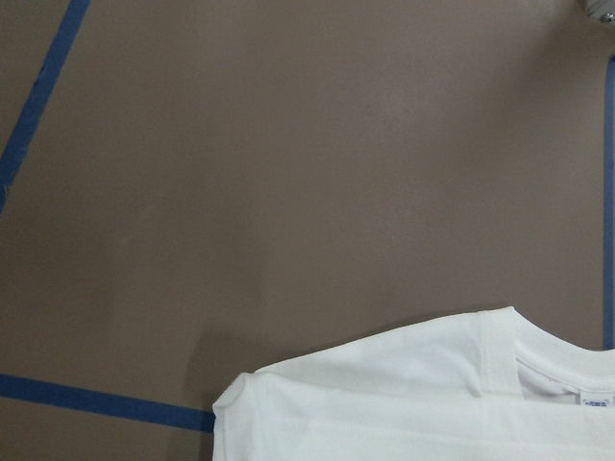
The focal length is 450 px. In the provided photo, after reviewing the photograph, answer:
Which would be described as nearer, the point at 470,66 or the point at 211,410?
the point at 211,410

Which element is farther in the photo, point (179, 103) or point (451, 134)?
point (451, 134)

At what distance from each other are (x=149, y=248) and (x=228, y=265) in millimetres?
43

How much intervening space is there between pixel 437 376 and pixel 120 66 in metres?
0.259

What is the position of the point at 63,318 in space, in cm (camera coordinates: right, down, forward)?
(-12.1, 4.2, 22.2)

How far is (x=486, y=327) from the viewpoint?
279 mm

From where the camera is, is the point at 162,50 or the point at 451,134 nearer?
the point at 162,50

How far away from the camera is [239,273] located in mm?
252

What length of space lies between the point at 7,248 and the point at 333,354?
0.178 m

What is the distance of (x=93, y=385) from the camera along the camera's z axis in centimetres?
21.9

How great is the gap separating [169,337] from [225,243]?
0.192ft

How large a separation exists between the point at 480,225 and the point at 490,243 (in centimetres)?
1.4

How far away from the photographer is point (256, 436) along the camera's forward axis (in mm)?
224

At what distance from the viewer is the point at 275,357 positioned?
9.73 inches

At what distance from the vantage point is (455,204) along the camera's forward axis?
30.5 centimetres

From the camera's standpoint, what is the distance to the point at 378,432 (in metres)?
0.246

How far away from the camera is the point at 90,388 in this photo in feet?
0.717

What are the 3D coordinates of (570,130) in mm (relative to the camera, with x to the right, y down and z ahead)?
(208, -82, 353)

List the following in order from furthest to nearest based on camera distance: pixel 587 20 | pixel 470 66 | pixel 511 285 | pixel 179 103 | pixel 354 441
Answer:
pixel 587 20 → pixel 470 66 → pixel 511 285 → pixel 179 103 → pixel 354 441

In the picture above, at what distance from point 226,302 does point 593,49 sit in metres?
0.377

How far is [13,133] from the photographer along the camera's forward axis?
0.234 meters

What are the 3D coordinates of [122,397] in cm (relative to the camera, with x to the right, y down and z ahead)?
(-9.2, 8.1, 22.2)

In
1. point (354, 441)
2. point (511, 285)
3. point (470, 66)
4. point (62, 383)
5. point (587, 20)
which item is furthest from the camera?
point (587, 20)
